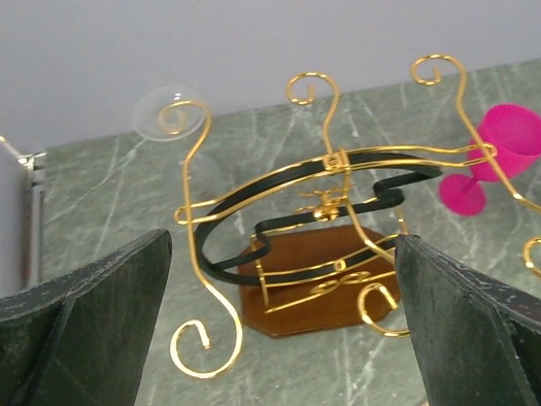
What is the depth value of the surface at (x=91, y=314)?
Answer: 9.3 centimeters from the camera.
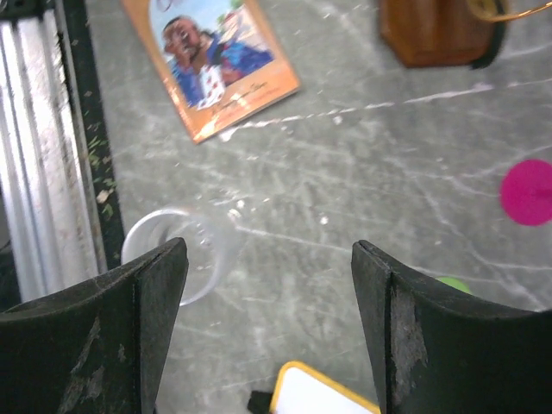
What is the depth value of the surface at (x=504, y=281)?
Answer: 38.2 centimeters from the camera.
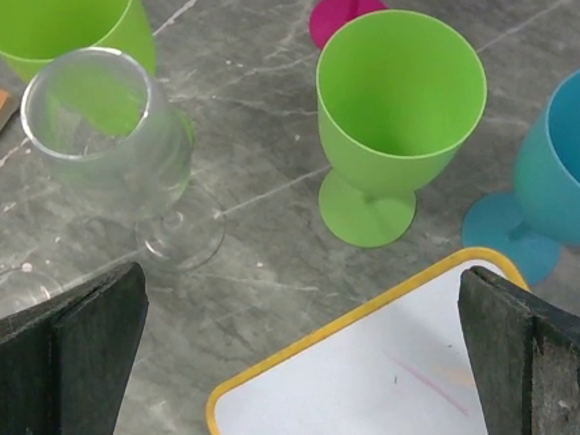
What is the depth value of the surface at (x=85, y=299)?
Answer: 11.4 centimeters from the camera.
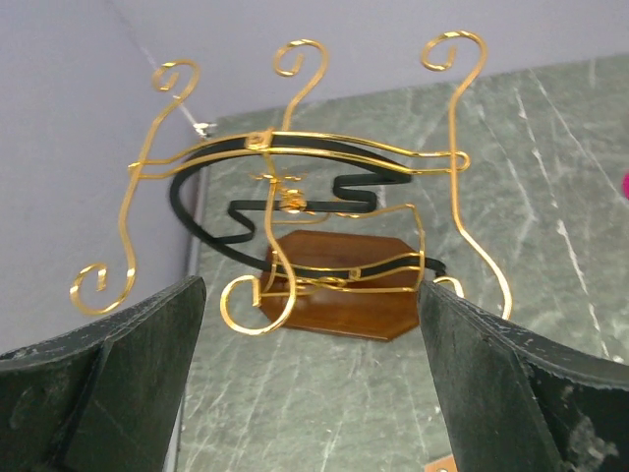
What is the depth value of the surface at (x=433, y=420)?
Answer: 42.9 centimeters from the camera.
